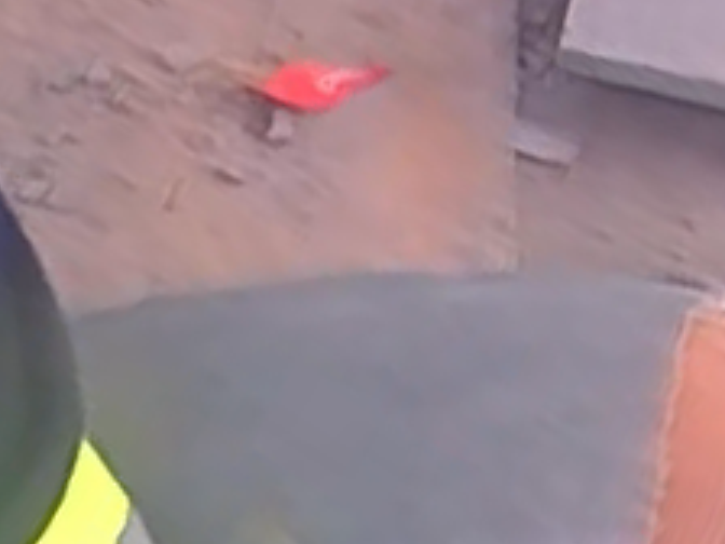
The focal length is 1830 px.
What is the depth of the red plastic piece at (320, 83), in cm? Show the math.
Endpoints: (255, 90), (386, 73)
True size ≈ 6.8 cm
Apparent size = √((386 − 255)² + (90 − 73)²) = 132 px
Depth = focal length × true size / apparent size = 1830 × 6.8 / 132 = 94.3 cm
